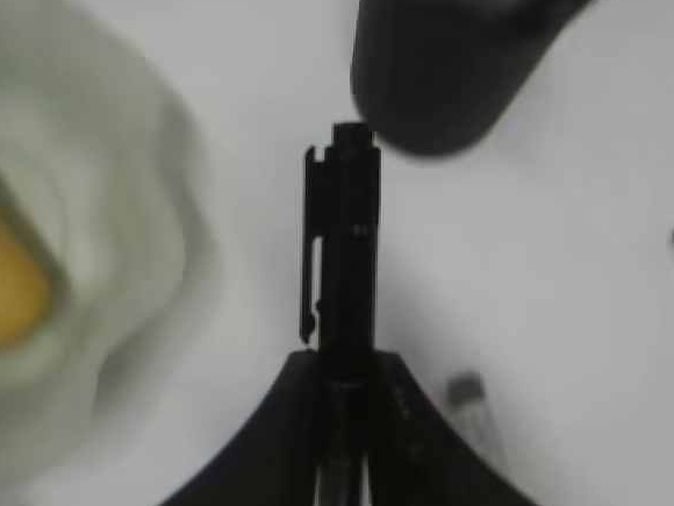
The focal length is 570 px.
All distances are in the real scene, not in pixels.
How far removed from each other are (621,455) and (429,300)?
0.346ft

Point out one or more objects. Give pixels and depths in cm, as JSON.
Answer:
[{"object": "pen holder", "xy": [449, 65], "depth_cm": 19.4}]

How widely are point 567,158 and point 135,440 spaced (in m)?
0.235

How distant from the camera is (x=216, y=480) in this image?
0.241ft

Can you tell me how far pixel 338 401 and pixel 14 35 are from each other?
23.7cm

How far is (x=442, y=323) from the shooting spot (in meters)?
0.261

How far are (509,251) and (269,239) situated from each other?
112 mm

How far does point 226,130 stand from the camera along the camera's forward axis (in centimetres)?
27.0

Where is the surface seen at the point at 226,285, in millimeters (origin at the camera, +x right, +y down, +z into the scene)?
(-50, 15, 259)

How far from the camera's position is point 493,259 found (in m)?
0.267

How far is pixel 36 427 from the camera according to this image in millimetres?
218

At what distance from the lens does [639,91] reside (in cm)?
28.2

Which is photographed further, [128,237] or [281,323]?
[281,323]

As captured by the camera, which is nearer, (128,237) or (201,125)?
(128,237)

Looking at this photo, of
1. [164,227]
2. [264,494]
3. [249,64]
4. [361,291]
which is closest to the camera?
[264,494]

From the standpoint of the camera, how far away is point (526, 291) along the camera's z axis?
26.5 cm

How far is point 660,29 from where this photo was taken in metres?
0.288

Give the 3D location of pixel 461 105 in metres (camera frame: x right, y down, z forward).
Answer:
(0.049, -0.058, 0.226)
